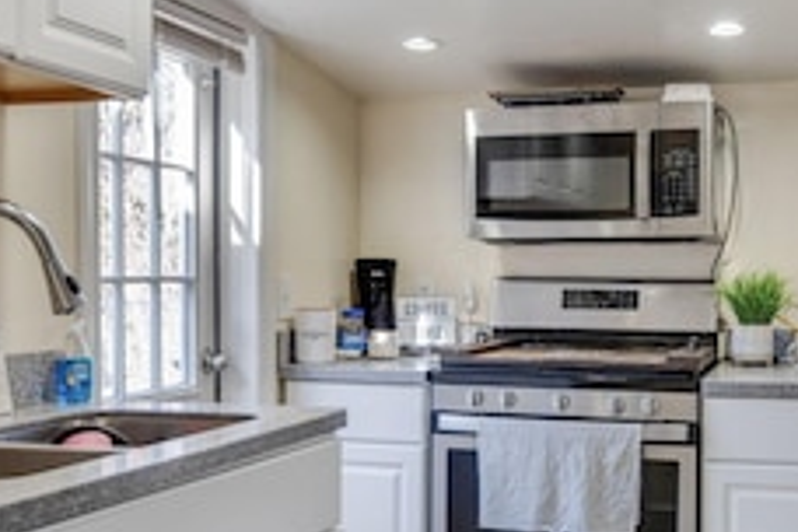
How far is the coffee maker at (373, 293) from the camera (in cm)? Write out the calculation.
Edges: (373, 257), (373, 329)
True span ≈ 25.4 cm
Span in pixels = 329 − 257 = 72 px
Focal length ≈ 1140 px
Distance = focal length × true span / span in pixels = 1140 × 25.4 / 72 = 402.2 cm
